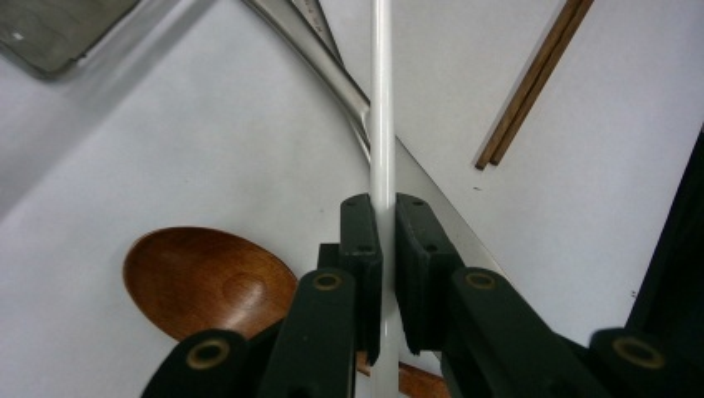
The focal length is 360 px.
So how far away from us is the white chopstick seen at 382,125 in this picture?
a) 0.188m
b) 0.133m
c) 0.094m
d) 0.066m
c
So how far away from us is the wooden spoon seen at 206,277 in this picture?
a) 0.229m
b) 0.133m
b
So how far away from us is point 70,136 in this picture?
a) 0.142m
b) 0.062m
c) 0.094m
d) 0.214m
a
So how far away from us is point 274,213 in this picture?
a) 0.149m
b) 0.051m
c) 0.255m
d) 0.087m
a
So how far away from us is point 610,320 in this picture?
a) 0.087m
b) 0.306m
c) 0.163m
c
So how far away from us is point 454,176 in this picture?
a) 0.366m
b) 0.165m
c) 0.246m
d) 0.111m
b
